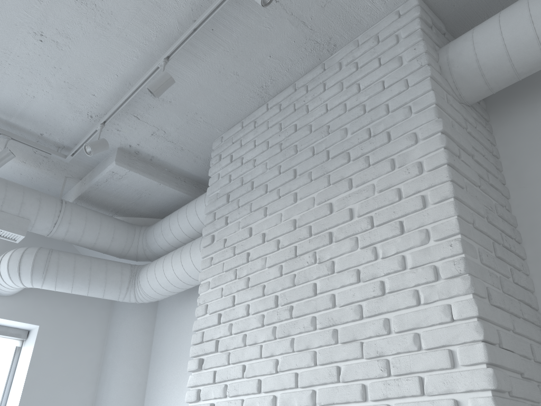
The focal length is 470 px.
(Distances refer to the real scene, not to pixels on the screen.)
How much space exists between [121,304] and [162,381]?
33.7 inches

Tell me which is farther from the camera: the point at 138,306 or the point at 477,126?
the point at 138,306

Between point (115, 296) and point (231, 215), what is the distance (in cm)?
151

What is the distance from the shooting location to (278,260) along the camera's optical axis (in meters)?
2.35

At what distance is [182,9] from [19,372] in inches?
126

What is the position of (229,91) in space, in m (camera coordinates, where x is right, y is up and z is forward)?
(-0.26, 0.70, 2.93)

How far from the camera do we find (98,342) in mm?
4159

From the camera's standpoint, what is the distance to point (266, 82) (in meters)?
2.85

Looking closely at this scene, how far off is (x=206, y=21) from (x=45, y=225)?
2.08 meters

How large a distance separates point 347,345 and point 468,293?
0.52 meters

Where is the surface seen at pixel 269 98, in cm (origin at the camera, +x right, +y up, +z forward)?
(-1, 66, 298)

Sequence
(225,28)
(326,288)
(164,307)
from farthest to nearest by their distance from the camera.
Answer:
(164,307) > (225,28) > (326,288)

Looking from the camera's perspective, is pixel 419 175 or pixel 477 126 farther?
pixel 477 126

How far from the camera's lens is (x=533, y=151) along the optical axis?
219 cm

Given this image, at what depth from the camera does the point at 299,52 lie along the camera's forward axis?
2.64m

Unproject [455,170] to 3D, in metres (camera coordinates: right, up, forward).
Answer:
(0.72, 0.13, 1.83)

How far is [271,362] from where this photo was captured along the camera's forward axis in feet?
7.01

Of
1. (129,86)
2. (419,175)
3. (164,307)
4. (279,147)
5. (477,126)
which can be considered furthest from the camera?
(164,307)

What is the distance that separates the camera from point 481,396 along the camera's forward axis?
1437 millimetres

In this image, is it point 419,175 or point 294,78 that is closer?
point 419,175

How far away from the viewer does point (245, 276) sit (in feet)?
8.31

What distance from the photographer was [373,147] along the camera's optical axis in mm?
2137

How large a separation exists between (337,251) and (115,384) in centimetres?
279
